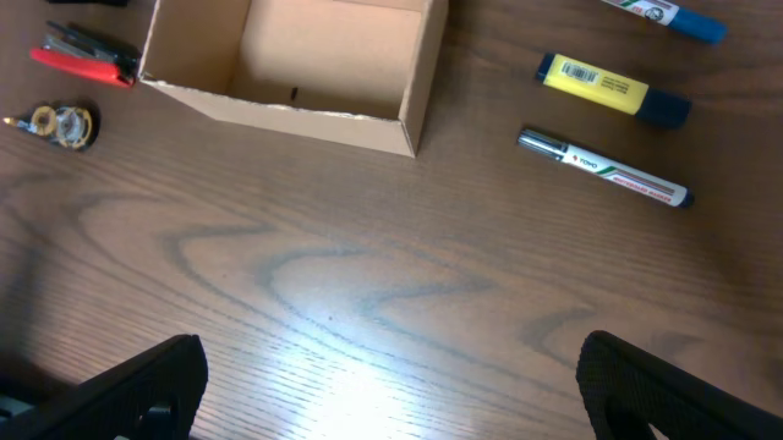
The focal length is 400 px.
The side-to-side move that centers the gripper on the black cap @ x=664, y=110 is 21cm to the right.
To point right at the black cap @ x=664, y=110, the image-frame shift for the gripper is up.
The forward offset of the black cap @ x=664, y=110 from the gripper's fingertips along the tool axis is 24cm.
